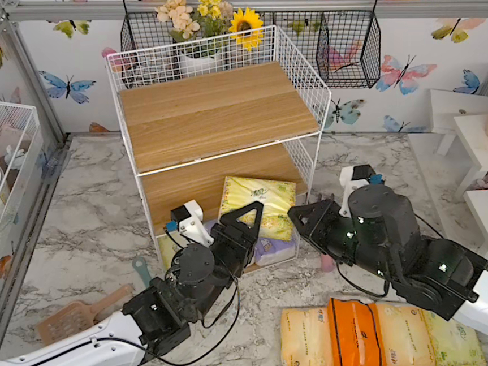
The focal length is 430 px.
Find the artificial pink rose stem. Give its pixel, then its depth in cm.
(4, 143), 80.0 cm
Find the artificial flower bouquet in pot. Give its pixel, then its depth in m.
(202, 26), 0.866 m
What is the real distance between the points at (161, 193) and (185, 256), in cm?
26.4
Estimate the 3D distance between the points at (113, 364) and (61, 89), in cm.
84.0
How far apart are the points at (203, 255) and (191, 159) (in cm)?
15.3
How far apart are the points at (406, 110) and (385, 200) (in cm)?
74.8
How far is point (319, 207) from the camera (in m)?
0.609
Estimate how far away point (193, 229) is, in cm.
68.7
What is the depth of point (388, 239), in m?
0.511
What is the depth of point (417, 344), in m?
0.813
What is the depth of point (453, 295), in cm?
46.7
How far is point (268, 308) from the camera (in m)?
0.911
